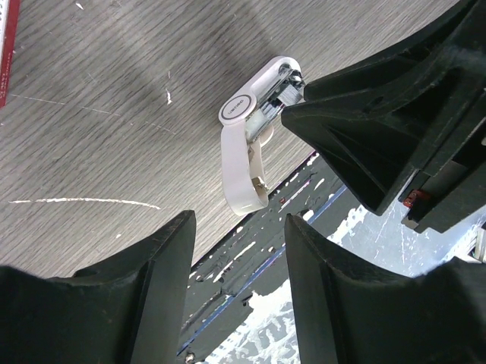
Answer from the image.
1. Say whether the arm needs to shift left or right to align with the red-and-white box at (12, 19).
Left, no doubt.
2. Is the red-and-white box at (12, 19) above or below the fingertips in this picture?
In the picture, the red-and-white box at (12, 19) is above the fingertips.
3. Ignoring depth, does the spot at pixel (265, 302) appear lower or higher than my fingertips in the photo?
The spot at pixel (265, 302) is lower in the photo.
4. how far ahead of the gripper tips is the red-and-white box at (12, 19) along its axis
Still 4.4 centimetres.
